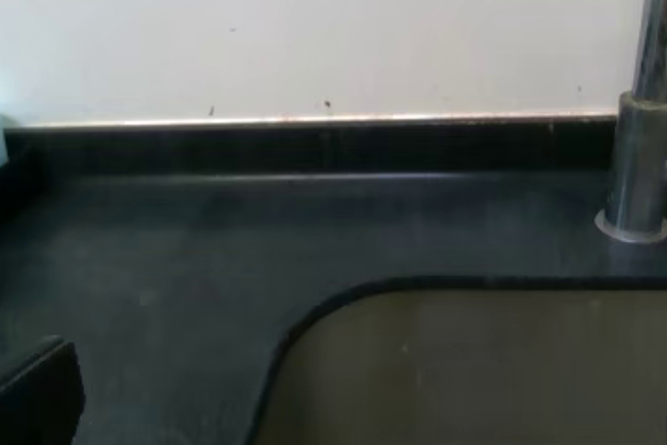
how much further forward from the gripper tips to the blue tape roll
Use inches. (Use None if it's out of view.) None
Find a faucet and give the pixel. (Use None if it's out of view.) (658, 108)
